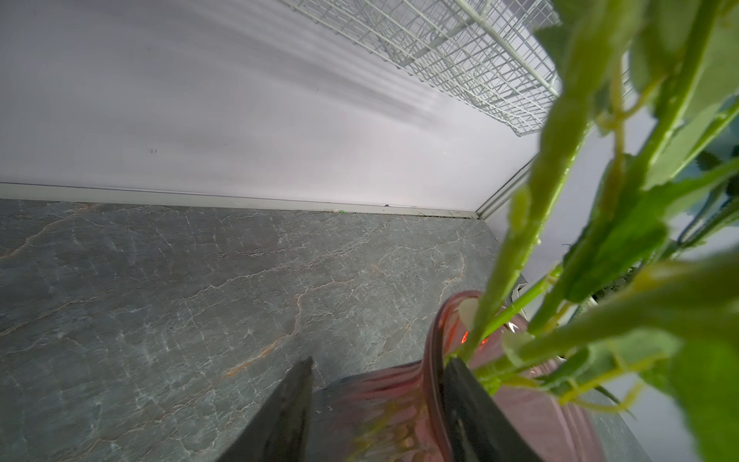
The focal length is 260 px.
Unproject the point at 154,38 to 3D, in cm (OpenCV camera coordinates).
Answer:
(-18.8, -15.3, 22.3)

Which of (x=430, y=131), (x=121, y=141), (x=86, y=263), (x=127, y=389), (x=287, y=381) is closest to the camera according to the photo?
(x=287, y=381)

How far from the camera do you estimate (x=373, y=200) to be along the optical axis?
21.06 inches

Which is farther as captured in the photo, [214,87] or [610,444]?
[610,444]

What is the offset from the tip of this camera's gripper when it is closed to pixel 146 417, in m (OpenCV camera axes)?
(-0.174, 0.086, 0.104)

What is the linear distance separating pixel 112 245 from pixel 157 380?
0.13 m

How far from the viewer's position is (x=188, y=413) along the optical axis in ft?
0.69

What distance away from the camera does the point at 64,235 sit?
237 millimetres

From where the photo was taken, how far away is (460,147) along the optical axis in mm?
532

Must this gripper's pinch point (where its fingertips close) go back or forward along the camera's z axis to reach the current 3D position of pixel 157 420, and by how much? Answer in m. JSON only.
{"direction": "forward", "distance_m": 0.106}

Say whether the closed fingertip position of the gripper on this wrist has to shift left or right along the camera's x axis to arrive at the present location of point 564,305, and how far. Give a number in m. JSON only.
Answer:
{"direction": "right", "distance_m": 0.059}

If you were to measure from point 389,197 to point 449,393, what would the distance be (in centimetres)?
47.8

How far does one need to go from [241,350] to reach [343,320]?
12.1cm

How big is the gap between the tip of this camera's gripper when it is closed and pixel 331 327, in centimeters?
23.9

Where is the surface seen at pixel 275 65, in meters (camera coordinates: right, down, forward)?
(-0.105, -0.165, 0.279)

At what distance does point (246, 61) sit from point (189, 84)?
0.197ft

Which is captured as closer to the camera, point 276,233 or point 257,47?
point 257,47

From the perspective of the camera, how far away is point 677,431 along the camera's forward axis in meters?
0.50

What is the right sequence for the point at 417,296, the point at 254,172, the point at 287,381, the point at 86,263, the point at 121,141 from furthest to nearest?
1. the point at 417,296
2. the point at 254,172
3. the point at 121,141
4. the point at 86,263
5. the point at 287,381

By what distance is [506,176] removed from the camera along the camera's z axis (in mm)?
725

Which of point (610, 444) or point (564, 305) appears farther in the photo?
point (610, 444)

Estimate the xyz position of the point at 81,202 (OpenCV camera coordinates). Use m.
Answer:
(-0.290, -0.024, 0.258)

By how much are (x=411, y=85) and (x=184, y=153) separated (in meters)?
0.31

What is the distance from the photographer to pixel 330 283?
14.04 inches

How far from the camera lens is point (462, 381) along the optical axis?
0.263 feet

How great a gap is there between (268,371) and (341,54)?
0.33 m

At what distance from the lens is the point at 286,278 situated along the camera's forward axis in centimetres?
32.7
